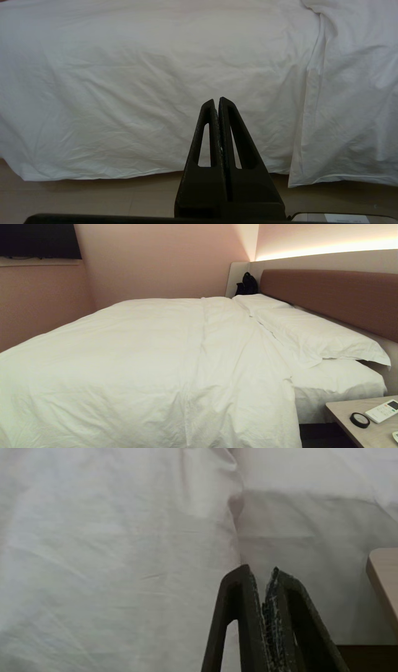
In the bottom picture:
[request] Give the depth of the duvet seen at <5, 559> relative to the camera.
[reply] 47.6 cm.
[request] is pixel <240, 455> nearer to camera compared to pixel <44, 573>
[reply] No.
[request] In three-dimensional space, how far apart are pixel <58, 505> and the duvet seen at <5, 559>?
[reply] 7.5 cm.
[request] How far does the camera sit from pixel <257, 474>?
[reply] 53.3 cm.
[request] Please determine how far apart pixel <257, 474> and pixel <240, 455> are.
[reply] 3.7 cm.
